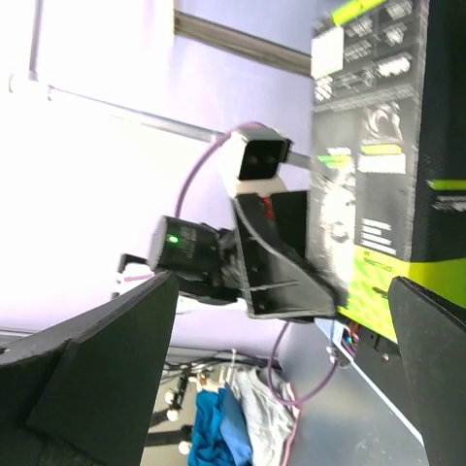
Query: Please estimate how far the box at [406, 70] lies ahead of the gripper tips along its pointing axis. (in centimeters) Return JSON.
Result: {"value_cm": 9}
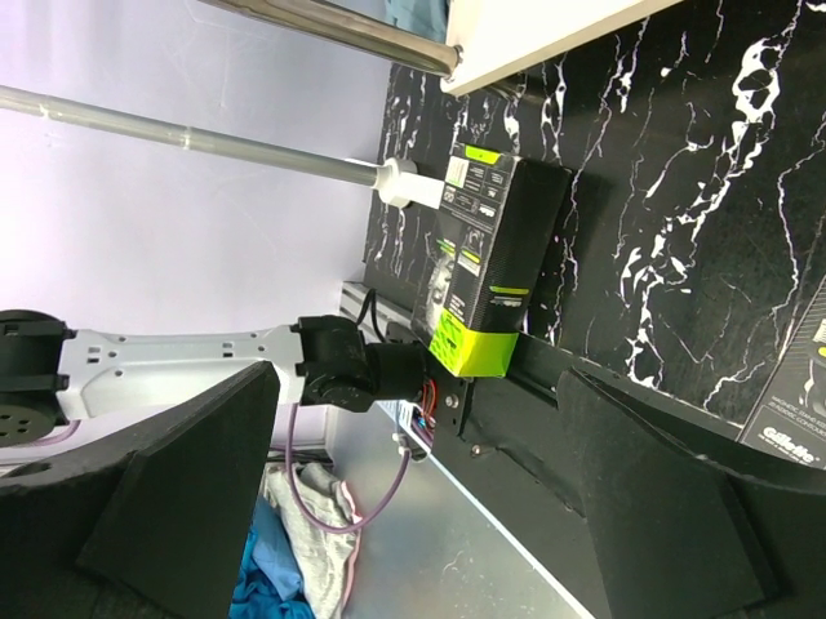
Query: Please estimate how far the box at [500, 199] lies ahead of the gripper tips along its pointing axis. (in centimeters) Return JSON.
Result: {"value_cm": 23}
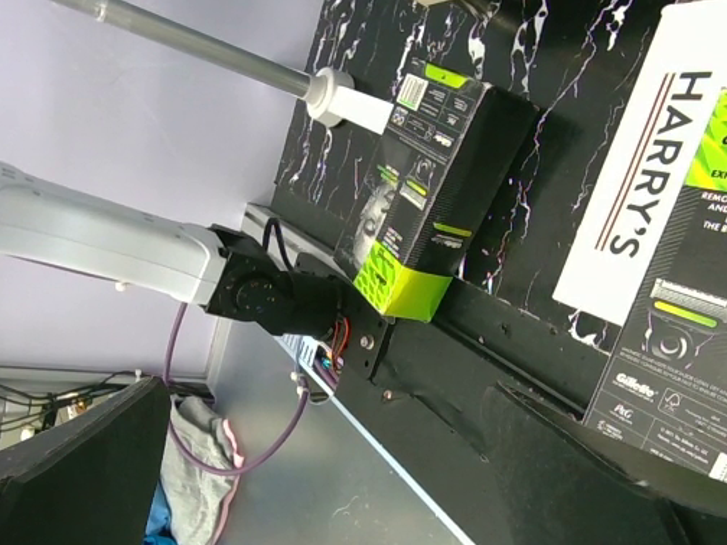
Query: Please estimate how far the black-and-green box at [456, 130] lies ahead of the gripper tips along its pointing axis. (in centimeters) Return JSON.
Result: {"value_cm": 27}
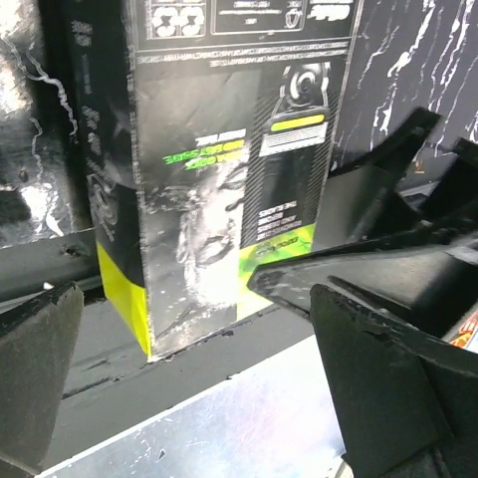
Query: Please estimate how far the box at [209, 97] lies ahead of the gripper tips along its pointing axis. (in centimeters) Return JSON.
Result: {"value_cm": 4}
